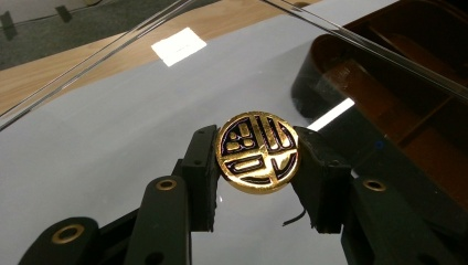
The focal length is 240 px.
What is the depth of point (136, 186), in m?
0.221
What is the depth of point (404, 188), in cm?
20.6
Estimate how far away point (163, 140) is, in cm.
24.5
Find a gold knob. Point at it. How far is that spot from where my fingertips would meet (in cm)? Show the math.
Where the fingertips would meet: pixel (254, 148), depth: about 11.4 cm
Gold knob: pixel (257, 152), depth: about 8.7 cm
Forward = object depth - fingertip depth = 8.7 - 11.4 = -2.7 cm
Right of the fingertips: about -0.1 cm
Down from the fingertips: about 0.0 cm
Distance = sqrt(forward^2 + right^2 + down^2) = sqrt((-2.7)^2 + (-0.1)^2 + 0.0^2) = 2.7 cm
